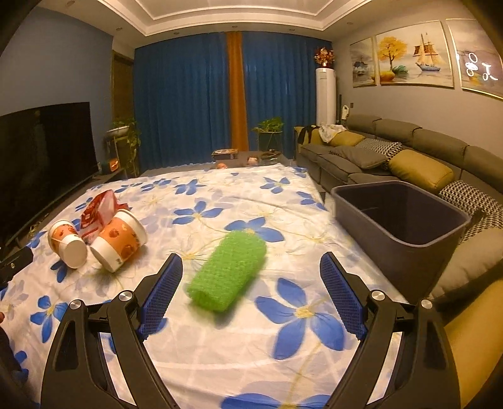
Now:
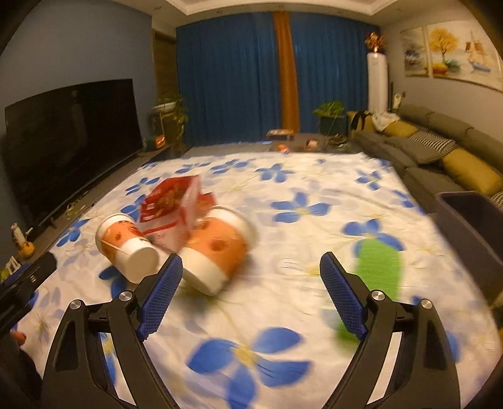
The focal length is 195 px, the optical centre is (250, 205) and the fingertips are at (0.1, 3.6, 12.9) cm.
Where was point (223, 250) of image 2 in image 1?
[116, 237]
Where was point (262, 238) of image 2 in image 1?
[159, 235]
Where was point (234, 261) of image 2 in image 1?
[126, 246]
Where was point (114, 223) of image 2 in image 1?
[60, 225]
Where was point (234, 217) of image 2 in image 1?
[127, 216]
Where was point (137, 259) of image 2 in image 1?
[71, 249]
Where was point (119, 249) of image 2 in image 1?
[60, 241]
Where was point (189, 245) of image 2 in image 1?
[99, 235]
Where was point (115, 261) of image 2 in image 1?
[59, 251]
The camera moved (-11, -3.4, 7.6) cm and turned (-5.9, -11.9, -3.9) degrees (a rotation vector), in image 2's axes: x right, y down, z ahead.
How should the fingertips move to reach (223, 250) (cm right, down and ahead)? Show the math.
Match in image 1: (116, 237)
Lens distortion: too large to triangulate
Estimated depth ≈ 18.1 cm
Right of the camera = (x - centre x) × depth / focal length = (223 - 250) × 18.1 / 195 = -2.5 cm
Down from the camera = (y - centre y) × depth / focal length = (250 - 205) × 18.1 / 195 = 4.2 cm
From the fingertips = (right, down, depth) - fingertips = (-2.5, 4.2, 18.1) - (0.1, 3.6, 12.9) = (-2.6, 0.6, 5.2) cm
Would the fingertips close on that exact spot? no
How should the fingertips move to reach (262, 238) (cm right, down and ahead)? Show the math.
Match in image 1: (159, 235)
Lens distortion: too large to triangulate
Estimated depth ≈ 26.5 cm
Right of the camera = (x - centre x) × depth / focal length = (262 - 250) × 26.5 / 195 = 1.6 cm
Down from the camera = (y - centre y) × depth / focal length = (238 - 205) × 26.5 / 195 = 4.5 cm
From the fingertips = (right, down, depth) - fingertips = (1.6, 4.5, 26.5) - (0.1, 3.6, 12.9) = (1.5, 0.9, 13.6) cm
Would the fingertips close on that exact spot? no
